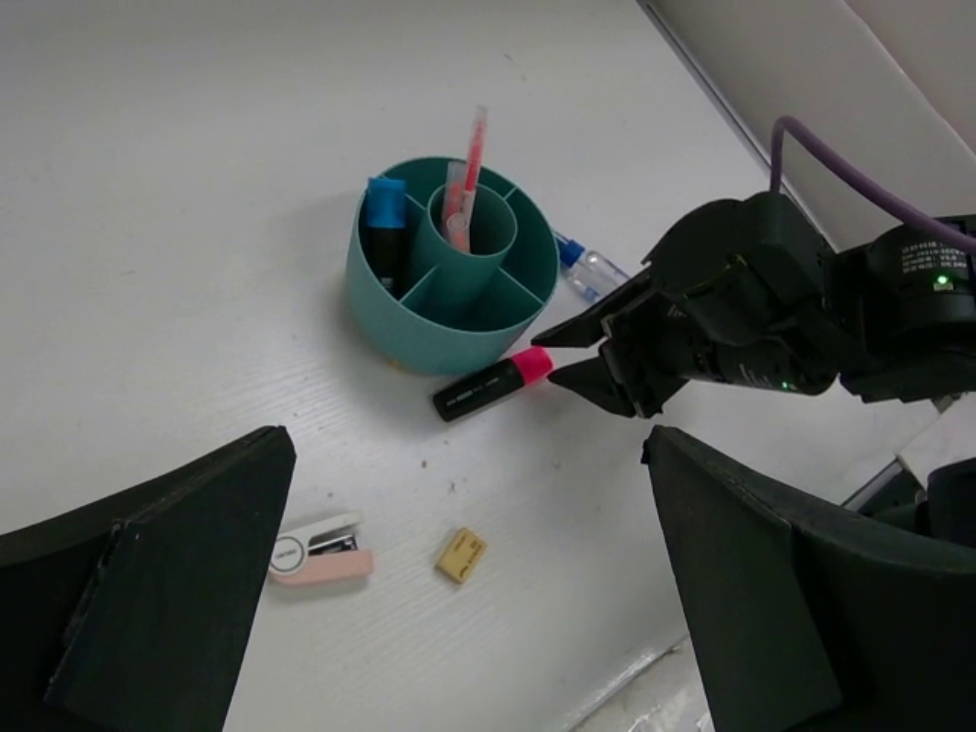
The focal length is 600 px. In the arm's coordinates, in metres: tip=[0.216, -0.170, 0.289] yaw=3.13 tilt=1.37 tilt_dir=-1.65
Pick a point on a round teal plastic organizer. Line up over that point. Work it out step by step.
Round teal plastic organizer: pixel (465, 305)
Spot straight below the gripper: (345, 586)
Error right in the image ≈ 0.061 m
Error up in the image ≈ 0.192 m
Image right, in the arm's axes = (cos(yaw), sin(yaw)) = (cos(3.13), sin(3.13)) = (-1.000, 0.012)
Image up, in the arm's axes = (-sin(yaw), cos(yaw)) = (-0.012, -1.000)
Move = error right · image right + error up · image up = 0.061 · (-1.000, 0.012) + 0.192 · (-0.012, -1.000) = (-0.063, -0.191) m
New position = tip + move = (0.216, -0.170) + (-0.063, -0.191) = (0.153, -0.361) m
Distance to move = √((-0.063)² + (-0.191)²) = 0.201 m
Lined up before moving (within 0.02 m)? 0.201 ≥ 0.02, so no
